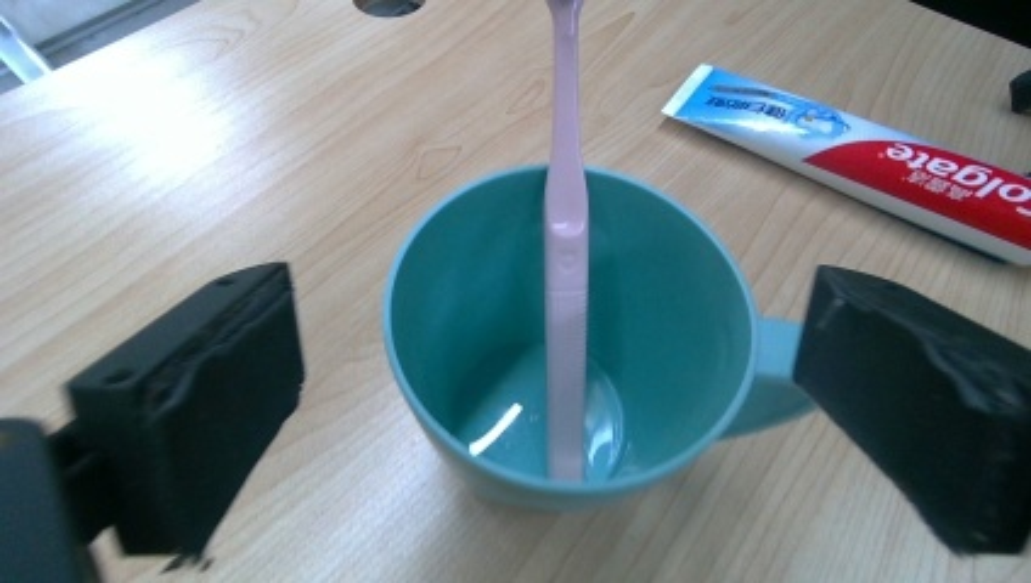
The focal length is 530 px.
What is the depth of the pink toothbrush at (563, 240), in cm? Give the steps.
True size ≈ 1.1 cm
Edge pixels: (545, 240), (587, 240)
Size in pixels = 587 - 545 = 42 px
Distance = focal length * true size / size in pixels = 530 * 1.1 / 42 = 13.9 cm
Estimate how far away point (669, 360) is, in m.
0.171
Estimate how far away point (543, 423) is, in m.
0.208
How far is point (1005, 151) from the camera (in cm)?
30.1
